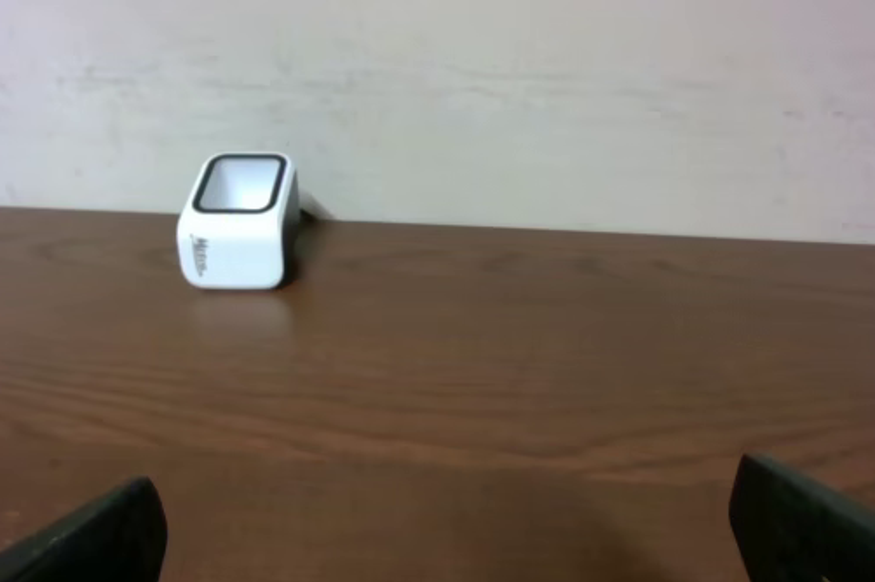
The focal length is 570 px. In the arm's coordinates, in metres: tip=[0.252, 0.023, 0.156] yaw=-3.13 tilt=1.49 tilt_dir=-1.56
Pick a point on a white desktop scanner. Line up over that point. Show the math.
White desktop scanner: pixel (237, 220)
Going straight down, the gripper lands: below the image
Gap right in the image ≈ -0.163 m
Gap up in the image ≈ 0.375 m
Image right, in the arm's axes = (cos(yaw), sin(yaw)) = (cos(-3.13), sin(-3.13)) = (-1.000, -0.012)
Image up, in the arm's axes = (-sin(yaw), cos(yaw)) = (0.012, -1.000)
Move = gap right × image right + gap up × image up = -0.163 × (-1.000, -0.012) + 0.375 × (0.012, -1.000) = (0.168, -0.373) m
New position = tip + move = (0.252, 0.023) + (0.168, -0.373) = (0.420, -0.350) m
Length of the move = √(0.168² + (-0.373)²) = 0.409 m
Lined up before the move (within 0.02 m)? 0.409 ≥ 0.02, so no
